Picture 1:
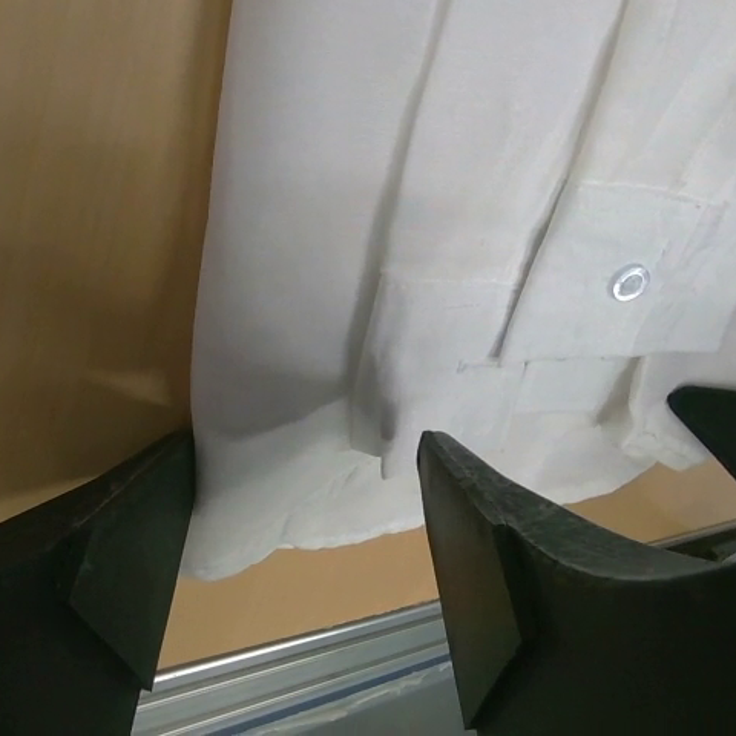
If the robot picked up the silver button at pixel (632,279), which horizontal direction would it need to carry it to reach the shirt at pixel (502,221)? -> left
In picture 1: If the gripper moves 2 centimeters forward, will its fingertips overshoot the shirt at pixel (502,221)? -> Nope.
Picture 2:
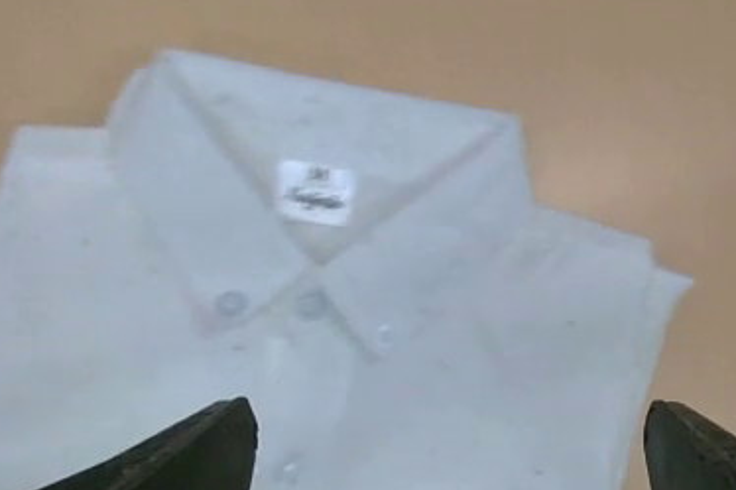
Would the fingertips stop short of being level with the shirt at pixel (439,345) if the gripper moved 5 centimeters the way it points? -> Yep.
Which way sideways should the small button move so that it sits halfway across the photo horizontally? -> right
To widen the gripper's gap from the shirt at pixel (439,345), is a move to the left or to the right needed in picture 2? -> right
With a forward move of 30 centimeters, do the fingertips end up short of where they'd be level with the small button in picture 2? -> Nope.
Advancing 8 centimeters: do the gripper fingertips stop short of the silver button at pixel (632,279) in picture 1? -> Nope.
